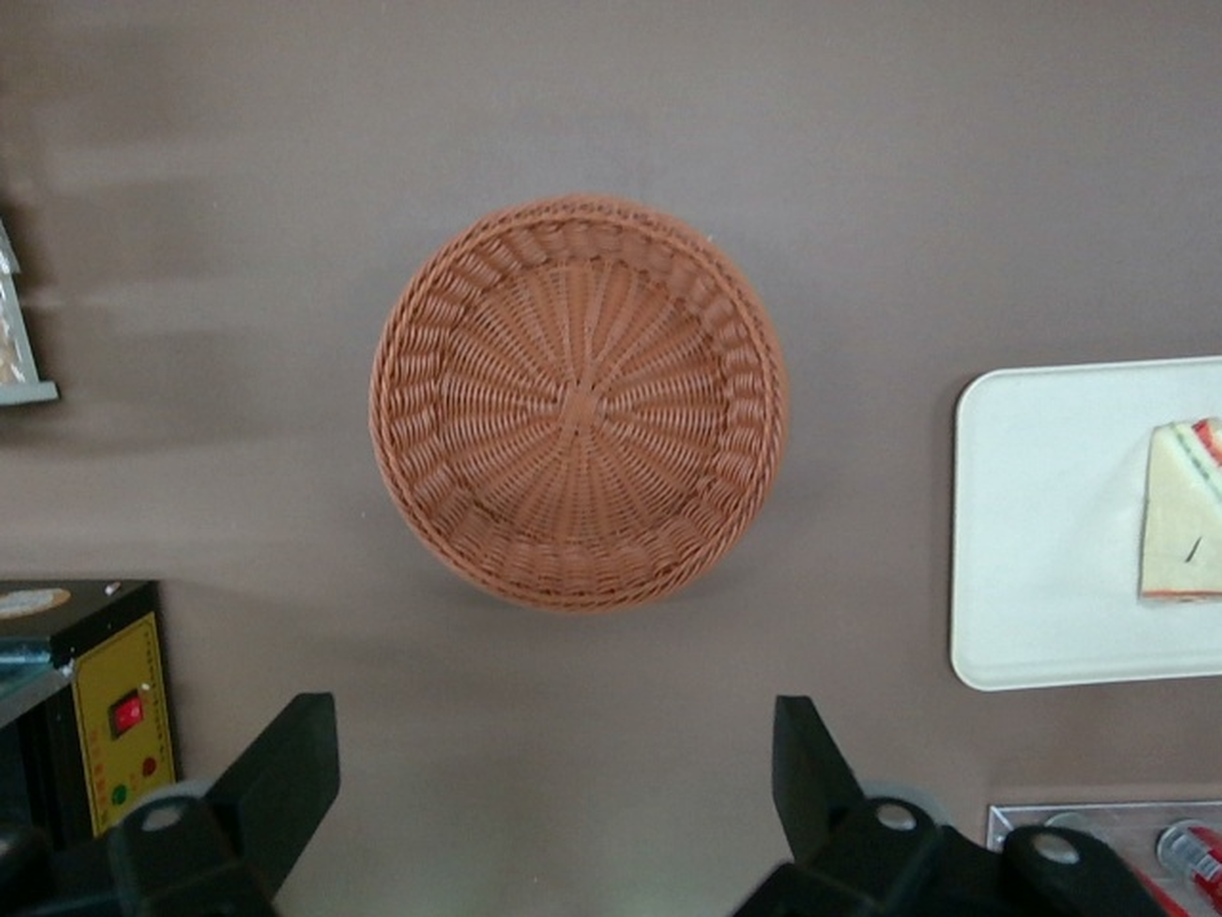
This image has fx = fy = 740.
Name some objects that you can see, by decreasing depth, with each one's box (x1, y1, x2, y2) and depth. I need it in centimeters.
clear plastic tray: [985, 800, 1222, 917], 64.1 cm
white rectangular tray: [951, 357, 1222, 690], 58.5 cm
brown wicker basket: [370, 195, 787, 611], 56.0 cm
light gray plastic object: [0, 224, 59, 405], 54.3 cm
black and yellow machine: [0, 581, 179, 848], 51.6 cm

